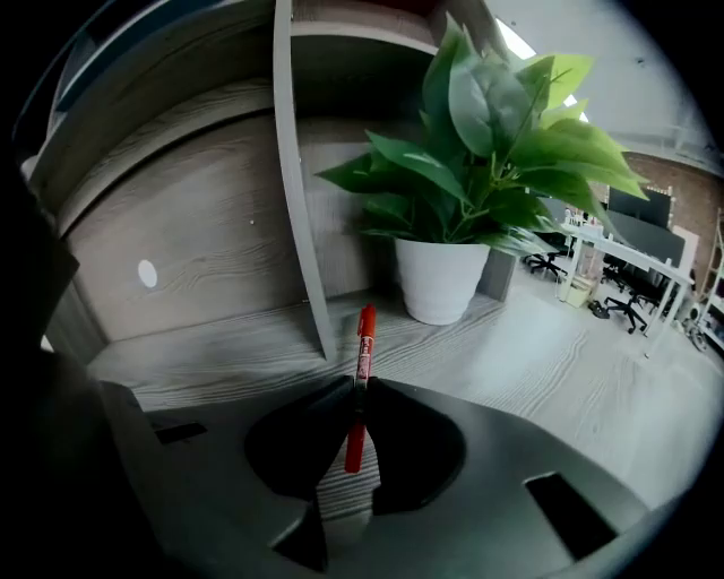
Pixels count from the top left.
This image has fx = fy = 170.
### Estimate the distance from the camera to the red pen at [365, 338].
Estimated at 13.7 centimeters.

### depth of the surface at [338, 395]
Approximately 8.7 centimeters.

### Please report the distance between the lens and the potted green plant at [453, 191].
The camera is 8.4 centimeters from the potted green plant at [453, 191].

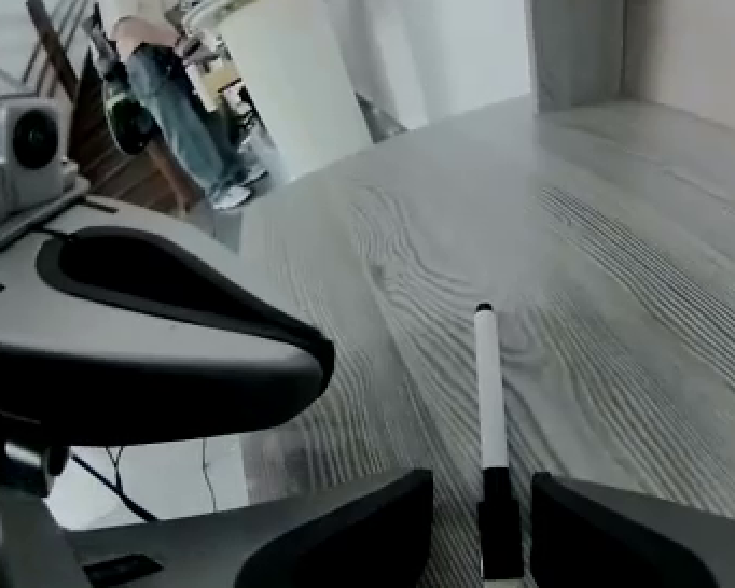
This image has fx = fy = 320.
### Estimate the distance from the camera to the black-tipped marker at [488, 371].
Estimated at 12.0 centimeters.

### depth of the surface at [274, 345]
Approximately 9.0 centimeters.

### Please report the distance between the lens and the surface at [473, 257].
The camera is 17.7 centimeters from the surface at [473, 257].

